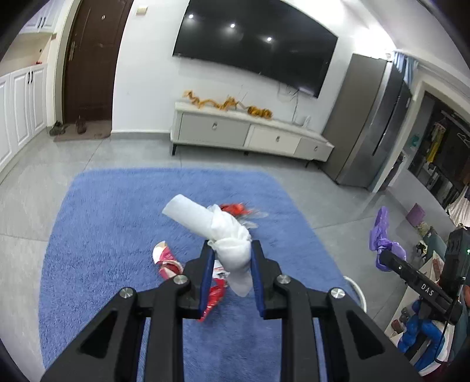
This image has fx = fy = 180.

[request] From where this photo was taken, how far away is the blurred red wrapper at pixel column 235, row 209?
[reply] 0.322 m
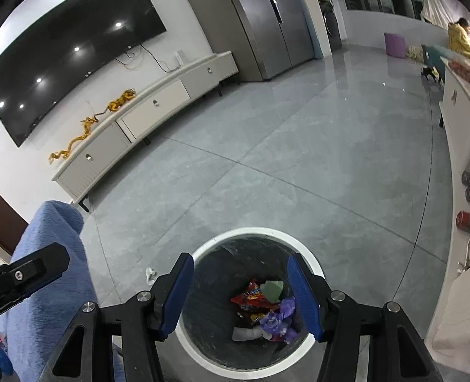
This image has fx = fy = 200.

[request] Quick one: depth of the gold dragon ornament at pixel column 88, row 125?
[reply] 1.183 m
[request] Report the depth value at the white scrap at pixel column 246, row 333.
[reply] 0.349 m
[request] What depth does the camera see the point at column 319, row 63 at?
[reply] 1.724 m
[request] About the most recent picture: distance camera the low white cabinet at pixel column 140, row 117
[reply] 1.318 m
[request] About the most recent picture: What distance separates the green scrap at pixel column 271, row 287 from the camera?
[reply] 0.424 m
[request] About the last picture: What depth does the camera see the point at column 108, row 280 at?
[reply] 0.723 m
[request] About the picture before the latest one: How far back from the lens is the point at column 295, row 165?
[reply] 2.007 m
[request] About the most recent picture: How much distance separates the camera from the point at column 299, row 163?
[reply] 0.793 m
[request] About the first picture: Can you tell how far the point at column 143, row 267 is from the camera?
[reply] 0.241 m
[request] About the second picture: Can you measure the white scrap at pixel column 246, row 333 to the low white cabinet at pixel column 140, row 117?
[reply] 1.497 m
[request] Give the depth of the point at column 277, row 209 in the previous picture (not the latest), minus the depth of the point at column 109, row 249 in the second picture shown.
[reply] -0.422 m
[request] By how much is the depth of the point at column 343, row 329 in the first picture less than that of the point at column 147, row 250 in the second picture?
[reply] 0.717 m
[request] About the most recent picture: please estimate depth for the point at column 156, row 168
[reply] 1.214 m
